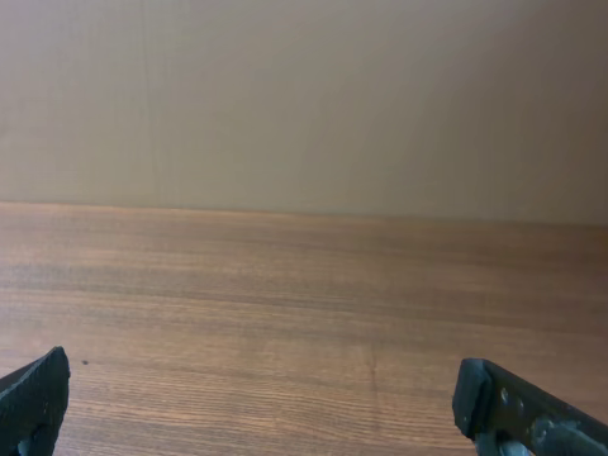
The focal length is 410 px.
Determine the distance from pixel (186, 421) to pixel (579, 341). (in centimetres)
Answer:
35.7 cm
Work out how far pixel (402, 221) is from pixel (338, 252). (in centimetres)
Answer:
14.5 cm
Which sits in front relative to the camera, pixel (579, 341) or pixel (186, 421)?
Answer:
pixel (186, 421)
How far is pixel (402, 221) from where the picture was taken? (in centimetres)
Answer:
62.4 cm
Give me the direct distance from pixel (71, 390) to pixel (527, 104). (in centimetres)
Answer:
61.6 cm
Depth estimate for pixel (338, 252), please. (in centimetres)
Answer:
52.8 cm
Which is farther away in this picture, pixel (71, 390) or pixel (527, 104)?
Answer:
pixel (527, 104)
